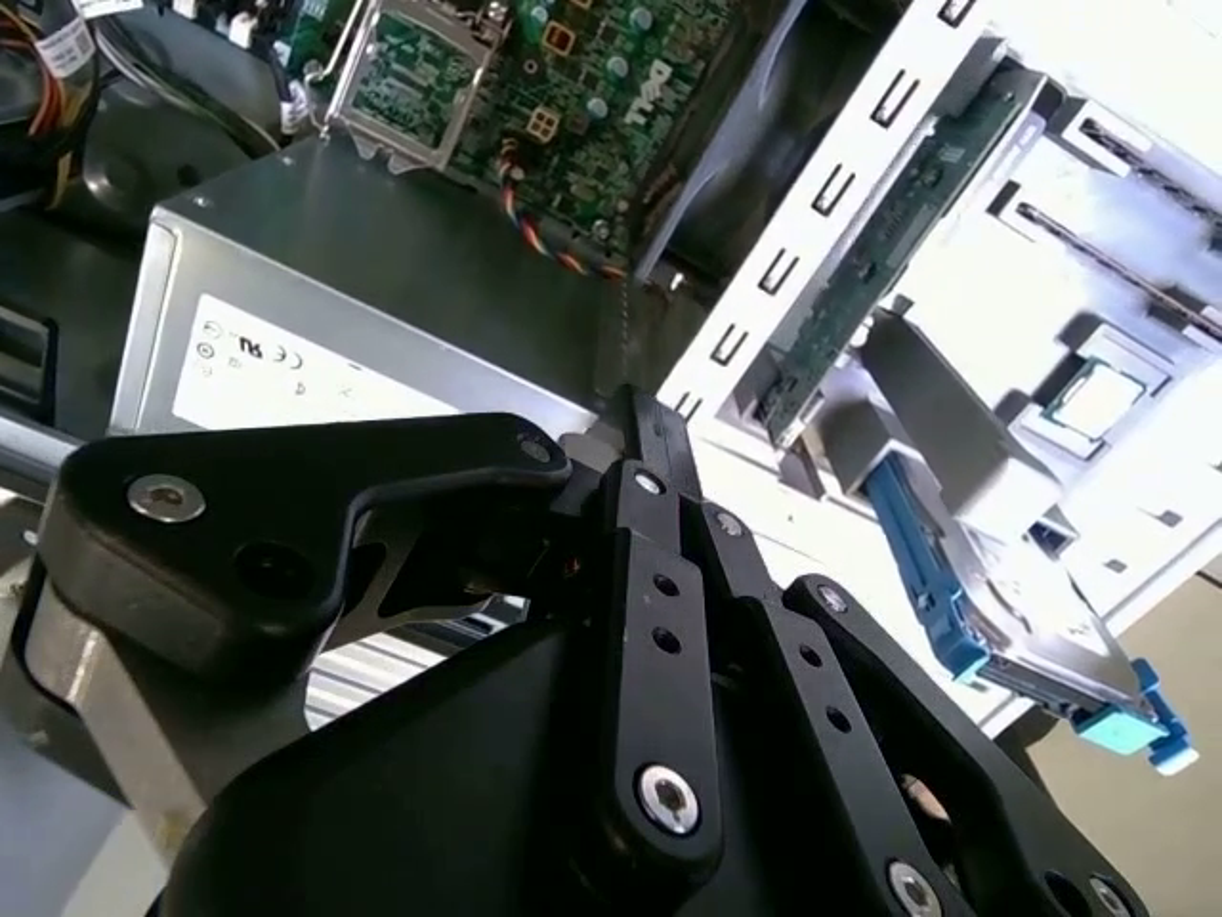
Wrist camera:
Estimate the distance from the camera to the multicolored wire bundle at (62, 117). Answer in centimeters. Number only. 28.3
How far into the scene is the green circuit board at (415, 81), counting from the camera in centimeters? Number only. 30.4
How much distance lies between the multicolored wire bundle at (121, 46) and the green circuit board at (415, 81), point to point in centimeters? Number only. 11.0
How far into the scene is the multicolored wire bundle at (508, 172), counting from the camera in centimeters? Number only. 31.4
